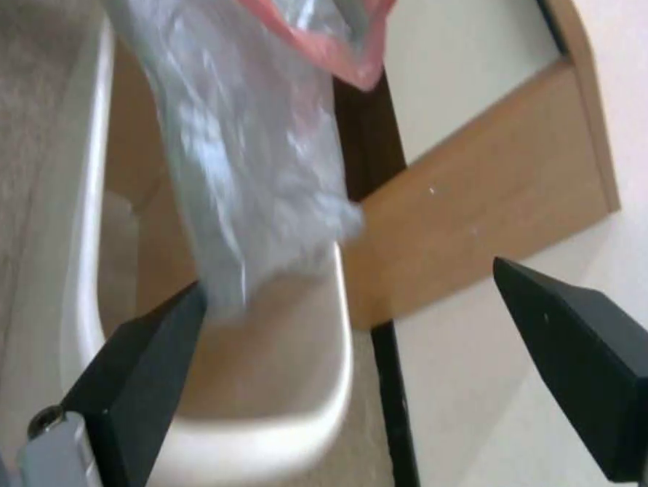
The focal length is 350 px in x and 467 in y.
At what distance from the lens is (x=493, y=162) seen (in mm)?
367

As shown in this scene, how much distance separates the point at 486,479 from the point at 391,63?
49.3 cm

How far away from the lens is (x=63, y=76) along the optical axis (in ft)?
1.372

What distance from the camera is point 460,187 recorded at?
0.390m

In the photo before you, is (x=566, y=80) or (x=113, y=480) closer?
(x=113, y=480)

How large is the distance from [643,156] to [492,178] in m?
0.287

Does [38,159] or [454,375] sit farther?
[454,375]

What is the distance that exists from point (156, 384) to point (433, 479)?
632mm

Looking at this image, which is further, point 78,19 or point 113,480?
point 78,19

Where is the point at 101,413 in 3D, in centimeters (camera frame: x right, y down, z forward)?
(-4.5, 2.6, 7.1)

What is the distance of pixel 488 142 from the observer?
33.8 cm

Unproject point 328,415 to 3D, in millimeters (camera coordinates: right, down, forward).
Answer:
(2, 67, 184)

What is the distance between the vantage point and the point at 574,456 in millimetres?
485

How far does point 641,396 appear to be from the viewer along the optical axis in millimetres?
69

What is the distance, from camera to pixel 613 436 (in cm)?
7.5

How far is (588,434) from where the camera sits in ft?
0.273

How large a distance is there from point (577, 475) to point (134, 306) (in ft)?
1.967

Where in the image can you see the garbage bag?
[252,162]
